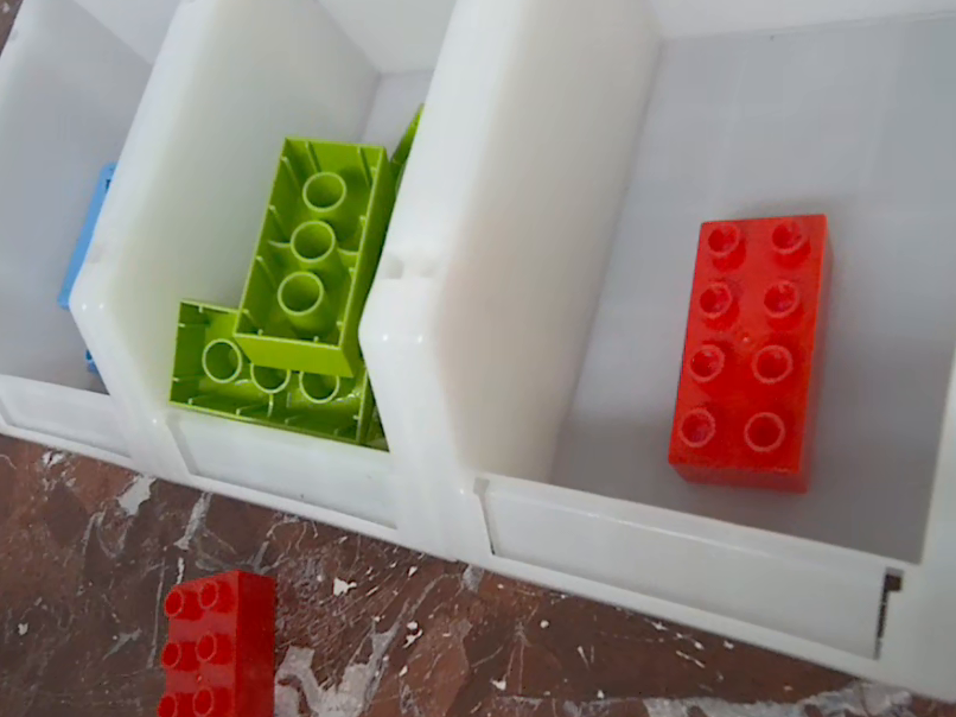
Someone sees this photo reflected in a mirror. Which half, left or right, should they look at to find the single red brick at (752, 348)? Answer: Left
Counting pixel columns from the left edge, does the single red brick at (752, 348) come before the middle column? Answer: No
